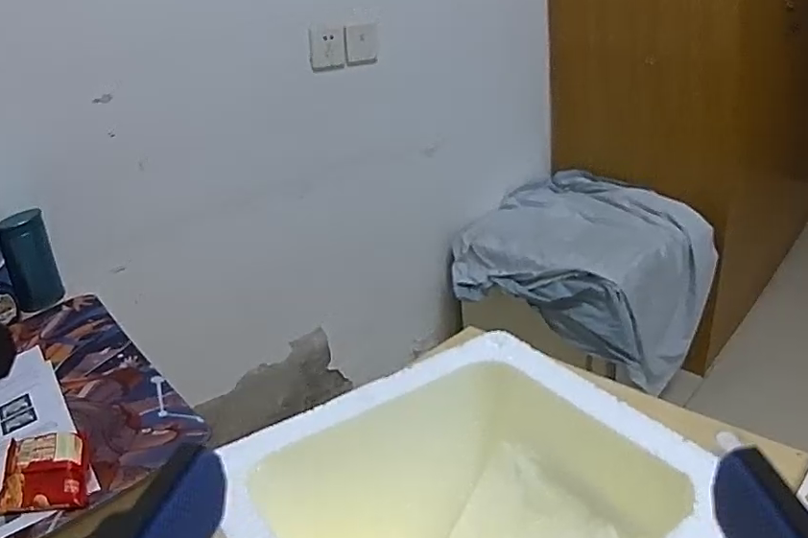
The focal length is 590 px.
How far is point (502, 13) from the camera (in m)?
1.477
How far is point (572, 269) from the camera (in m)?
1.323
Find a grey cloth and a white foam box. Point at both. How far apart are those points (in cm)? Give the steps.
Grey cloth: pixel (618, 266), depth ≈ 131.0 cm
White foam box: pixel (543, 522), depth ≈ 28.0 cm
Gap in the image plane ≈ 34.1 cm
Depth gap = 131.0 - 28.0 = 103.0 cm
Total distance = √(gap in the image plane² + depth gap²) = √(34.1² + 103.0²) = 108.5 cm
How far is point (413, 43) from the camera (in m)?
1.283
